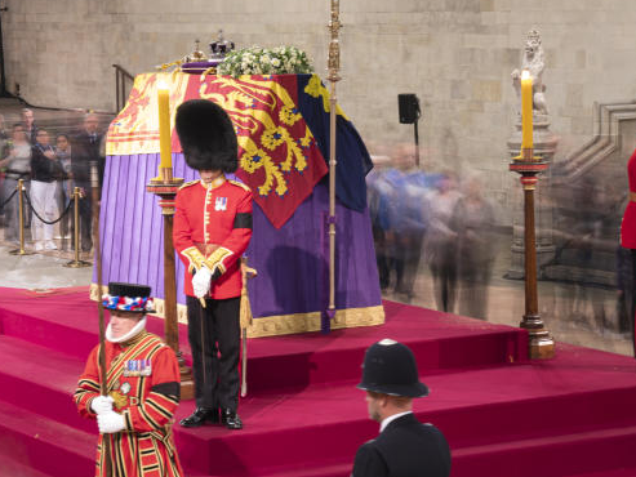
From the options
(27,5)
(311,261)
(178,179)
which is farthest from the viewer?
(27,5)

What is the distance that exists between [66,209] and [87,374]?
8.60 m

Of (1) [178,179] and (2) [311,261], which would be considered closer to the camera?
(1) [178,179]

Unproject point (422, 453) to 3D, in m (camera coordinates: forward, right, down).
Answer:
(4.21, 0.30, 0.62)

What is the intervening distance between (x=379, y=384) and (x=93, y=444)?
9.62ft

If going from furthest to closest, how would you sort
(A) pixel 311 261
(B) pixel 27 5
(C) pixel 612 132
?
(B) pixel 27 5 → (C) pixel 612 132 → (A) pixel 311 261

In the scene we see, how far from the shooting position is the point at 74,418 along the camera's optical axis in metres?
7.19

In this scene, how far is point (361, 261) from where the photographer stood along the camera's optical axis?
26.7ft

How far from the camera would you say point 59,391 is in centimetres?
731

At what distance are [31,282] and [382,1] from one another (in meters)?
5.64

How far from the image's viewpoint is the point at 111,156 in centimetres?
850

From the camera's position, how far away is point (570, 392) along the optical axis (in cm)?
732

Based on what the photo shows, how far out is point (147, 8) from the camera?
66.8 feet

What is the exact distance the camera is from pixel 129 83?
2070 centimetres

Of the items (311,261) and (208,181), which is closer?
(208,181)

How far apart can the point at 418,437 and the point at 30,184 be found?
11.1m

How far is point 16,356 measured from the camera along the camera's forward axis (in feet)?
26.7

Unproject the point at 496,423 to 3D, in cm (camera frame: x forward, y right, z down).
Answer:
(712, 87, 90)

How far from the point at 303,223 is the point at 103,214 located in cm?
163

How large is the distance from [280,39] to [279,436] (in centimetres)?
1174

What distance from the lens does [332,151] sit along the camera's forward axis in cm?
778

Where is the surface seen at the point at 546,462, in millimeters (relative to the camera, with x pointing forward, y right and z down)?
(7025, 1095, 1075)

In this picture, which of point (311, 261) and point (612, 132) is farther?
point (612, 132)
